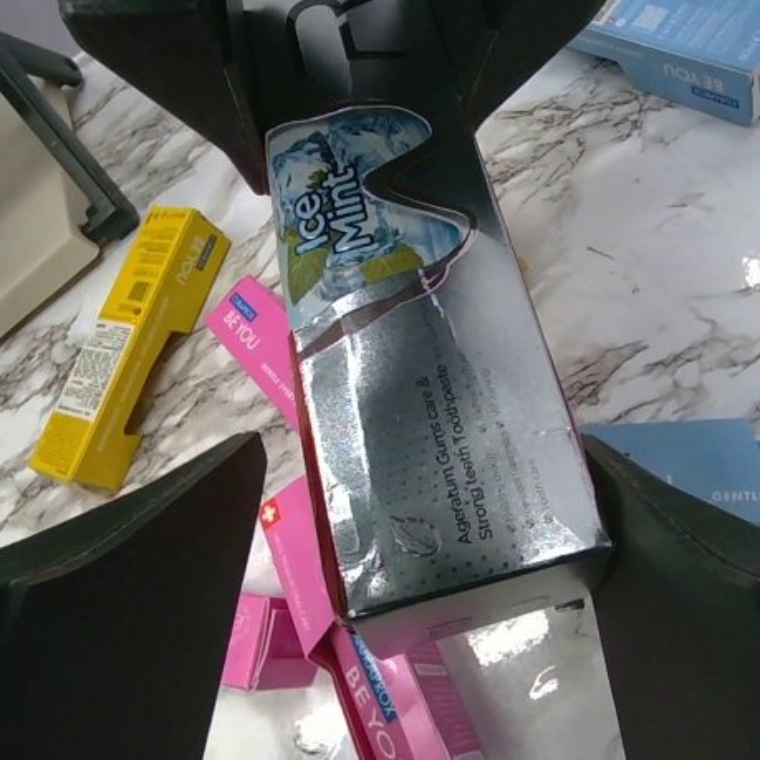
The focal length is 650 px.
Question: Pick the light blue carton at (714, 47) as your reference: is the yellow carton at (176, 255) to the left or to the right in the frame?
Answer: left

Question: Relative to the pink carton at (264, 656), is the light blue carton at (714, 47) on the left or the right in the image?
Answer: right

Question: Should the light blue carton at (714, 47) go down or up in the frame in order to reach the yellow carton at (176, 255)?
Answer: down

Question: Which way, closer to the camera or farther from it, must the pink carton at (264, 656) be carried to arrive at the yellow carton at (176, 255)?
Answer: farther

